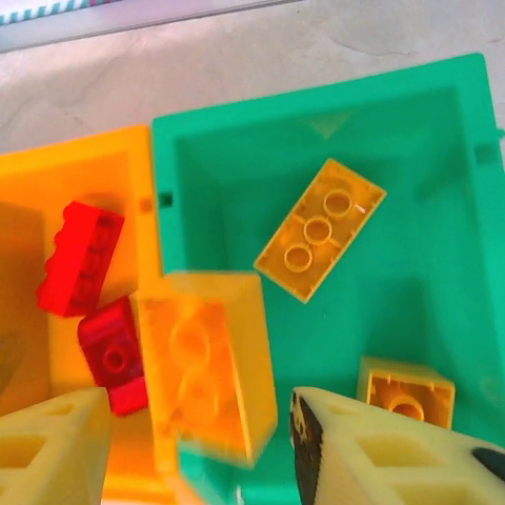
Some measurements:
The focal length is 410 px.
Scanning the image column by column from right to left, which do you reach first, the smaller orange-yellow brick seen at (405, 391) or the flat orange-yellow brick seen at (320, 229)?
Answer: the smaller orange-yellow brick
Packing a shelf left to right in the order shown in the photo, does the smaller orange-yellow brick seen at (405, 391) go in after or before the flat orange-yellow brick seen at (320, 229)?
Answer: after
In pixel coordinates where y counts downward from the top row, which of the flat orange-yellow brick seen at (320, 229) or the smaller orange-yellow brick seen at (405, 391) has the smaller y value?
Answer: the flat orange-yellow brick
